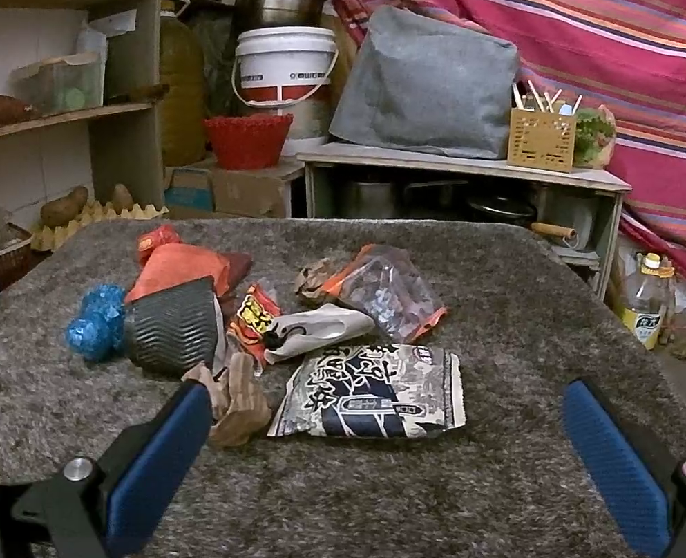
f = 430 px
Does the surface at x=651, y=467 fall at a range of less than 5.9 in from the camera? (yes/no)
=> Yes.
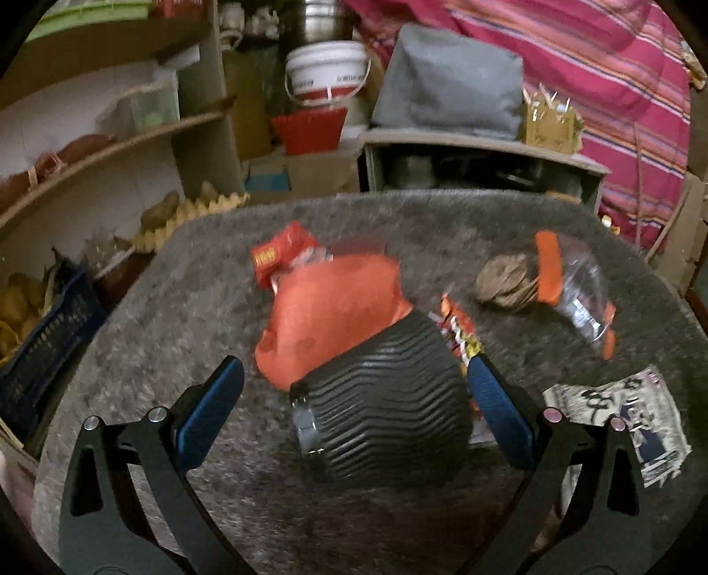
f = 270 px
Does the surface at x=189, y=342 fall at a range of less than 4 in from the camera? (yes/no)
=> No.
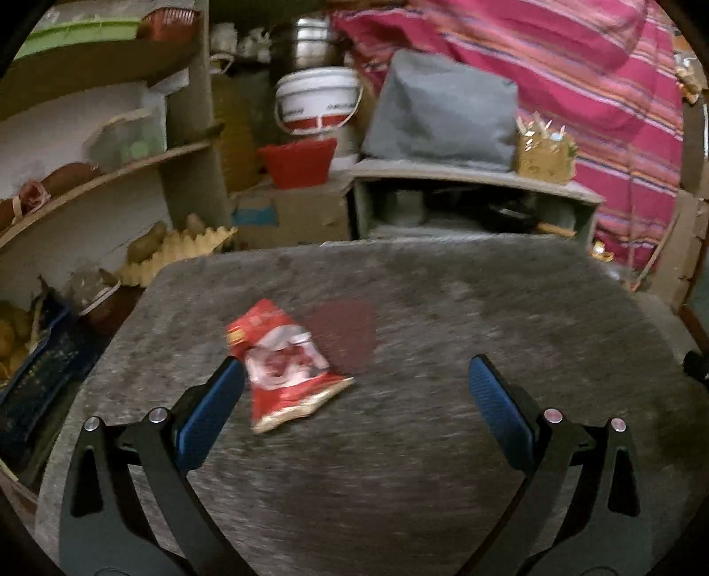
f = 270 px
Does the surface at x=370, y=56 fall at a range of less than 60 in from the camera? (yes/no)
=> Yes.
